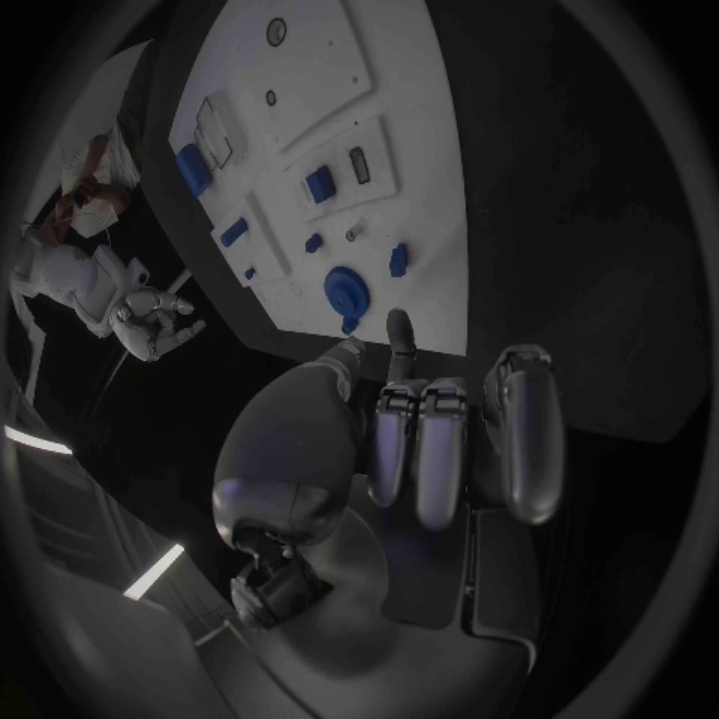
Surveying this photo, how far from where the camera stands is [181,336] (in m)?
0.27

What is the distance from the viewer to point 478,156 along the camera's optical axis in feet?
0.34

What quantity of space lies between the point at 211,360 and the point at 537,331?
4.419 feet

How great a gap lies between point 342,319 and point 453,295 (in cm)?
17.0

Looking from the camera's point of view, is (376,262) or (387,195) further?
(376,262)

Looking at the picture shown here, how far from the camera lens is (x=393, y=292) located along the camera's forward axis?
0.22m

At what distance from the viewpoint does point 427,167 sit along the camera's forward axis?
0.12 metres

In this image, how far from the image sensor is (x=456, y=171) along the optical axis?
113 mm

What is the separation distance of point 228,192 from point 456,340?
13.64 inches

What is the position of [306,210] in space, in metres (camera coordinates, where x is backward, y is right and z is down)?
(-0.188, -0.059, -0.126)

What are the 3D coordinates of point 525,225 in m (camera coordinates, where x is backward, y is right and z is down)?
(-0.114, 0.125, -0.084)

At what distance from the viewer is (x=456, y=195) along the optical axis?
4.91 inches

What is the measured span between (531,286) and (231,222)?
0.37m

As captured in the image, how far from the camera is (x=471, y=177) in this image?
0.12 m

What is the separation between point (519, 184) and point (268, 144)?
8.97 inches

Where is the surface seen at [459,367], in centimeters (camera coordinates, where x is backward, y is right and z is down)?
(-25.6, 12.9, 0.8)

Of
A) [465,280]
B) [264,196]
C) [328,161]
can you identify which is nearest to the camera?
[328,161]

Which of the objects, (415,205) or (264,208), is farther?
(264,208)

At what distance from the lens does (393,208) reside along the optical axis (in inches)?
6.18

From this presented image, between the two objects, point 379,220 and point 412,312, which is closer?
point 379,220

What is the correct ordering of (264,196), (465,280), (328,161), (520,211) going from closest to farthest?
(520,211) → (328,161) → (465,280) → (264,196)

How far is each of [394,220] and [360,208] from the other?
35mm

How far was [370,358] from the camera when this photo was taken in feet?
1.22
